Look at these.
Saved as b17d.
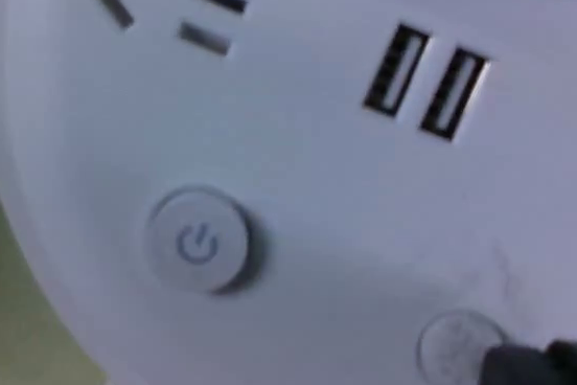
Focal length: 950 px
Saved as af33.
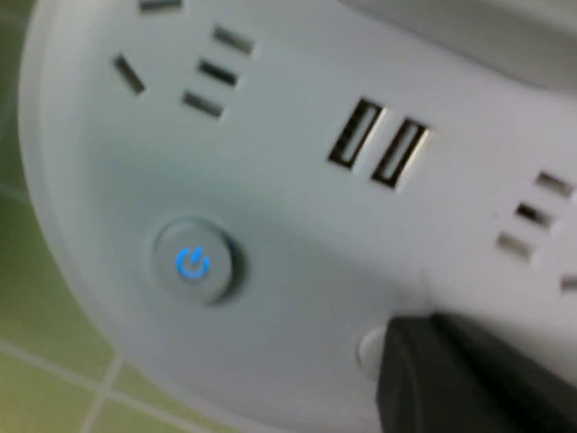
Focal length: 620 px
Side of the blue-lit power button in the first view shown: left.
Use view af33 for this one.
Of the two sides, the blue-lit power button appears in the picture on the left.
